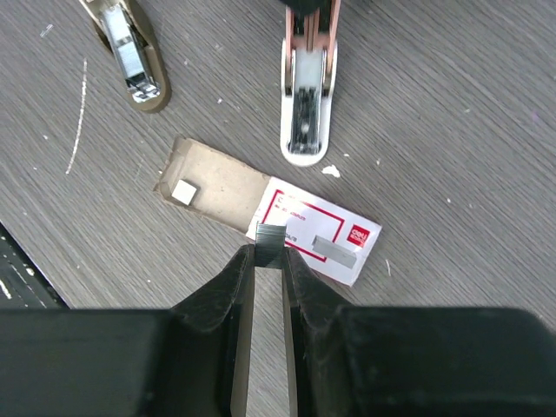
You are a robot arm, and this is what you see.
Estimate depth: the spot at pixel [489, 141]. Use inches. Maybe 7.4 in.
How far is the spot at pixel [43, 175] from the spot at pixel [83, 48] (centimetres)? Around 9.2 cm, point to point.
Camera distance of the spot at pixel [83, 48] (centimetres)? 23.0 cm, roughly.
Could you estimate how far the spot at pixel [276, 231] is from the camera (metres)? About 0.144 m.
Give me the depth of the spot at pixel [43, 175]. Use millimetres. Roughly 236 mm.
